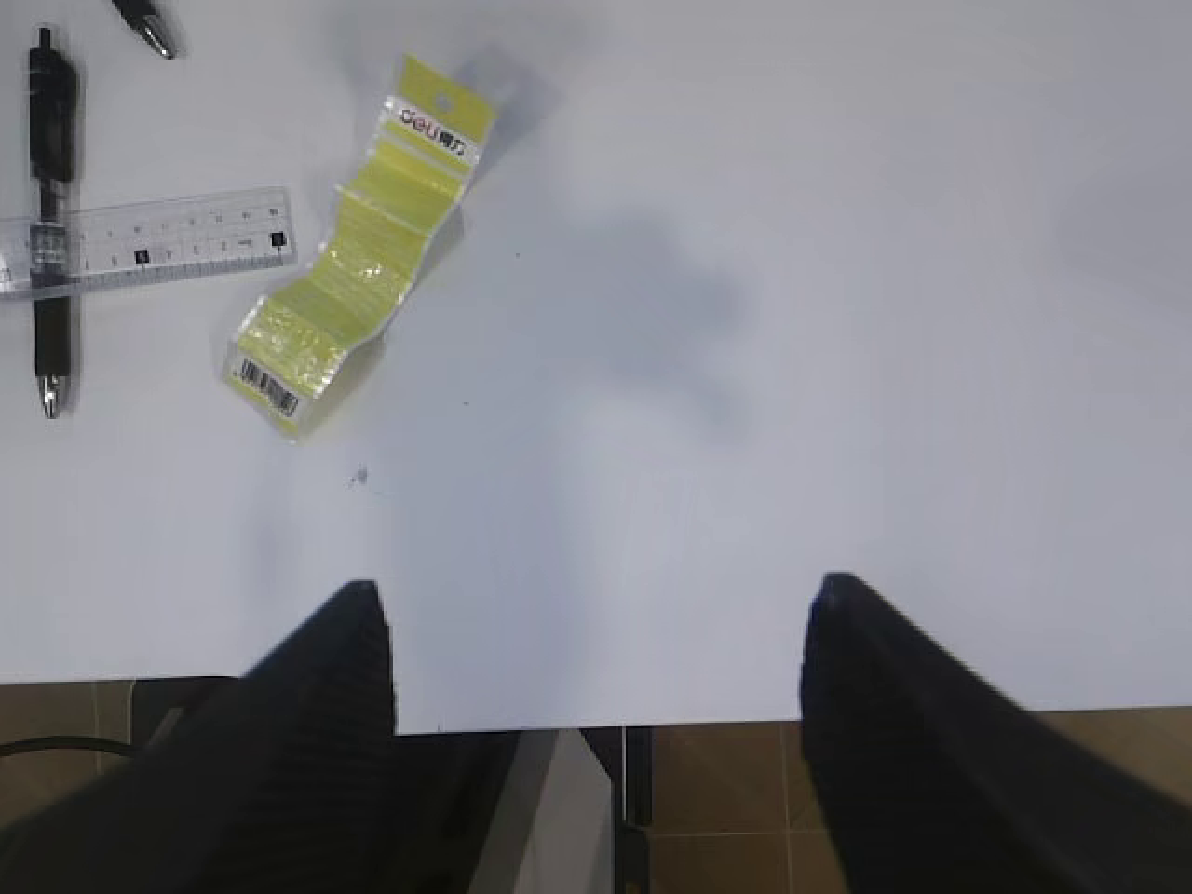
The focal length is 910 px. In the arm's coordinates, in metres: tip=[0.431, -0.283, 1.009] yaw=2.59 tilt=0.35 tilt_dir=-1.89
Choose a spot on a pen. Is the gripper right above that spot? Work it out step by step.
Pen: pixel (51, 75)
Spot straight below the gripper: (629, 425)
Gap right in the image: about -0.217 m
Gap up in the image: about 0.132 m
Image right, in the arm's axes = (cos(yaw), sin(yaw)) = (cos(2.59), sin(2.59)) = (-0.852, 0.524)
Image up, in the arm's axes = (-sin(yaw), cos(yaw)) = (-0.524, -0.852)
Move = gap right * image right + gap up * image up = -0.217 * (-0.852, 0.524) + 0.132 * (-0.524, -0.852) = (0.116, -0.226) m
Target = tip + move = (0.431, -0.283) + (0.116, -0.226) = (0.547, -0.509) m
Length of the move = sqrt(0.116^2 + (-0.226)^2) = 0.254 m
Lined up (within 0.02 m)? 0.254 >= 0.02, so no
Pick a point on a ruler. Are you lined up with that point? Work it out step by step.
Ruler: pixel (172, 241)
Spot straight below the gripper: (629, 425)
Gap right in the image: about -0.175 m
Gap up in the image: about 0.070 m
Image right, in the arm's axes = (cos(yaw), sin(yaw)) = (cos(2.59), sin(2.59)) = (-0.852, 0.524)
Image up, in the arm's axes = (-sin(yaw), cos(yaw)) = (-0.524, -0.852)
Move = gap right * image right + gap up * image up = -0.175 * (-0.852, 0.524) + 0.070 * (-0.524, -0.852) = (0.112, -0.151) m
Target = tip + move = (0.431, -0.283) + (0.112, -0.151) = (0.543, -0.434) m
Length of the move = sqrt(0.112^2 + (-0.151)^2) = 0.188 m
Lined up (within 0.02 m)? 0.188 >= 0.02, so no
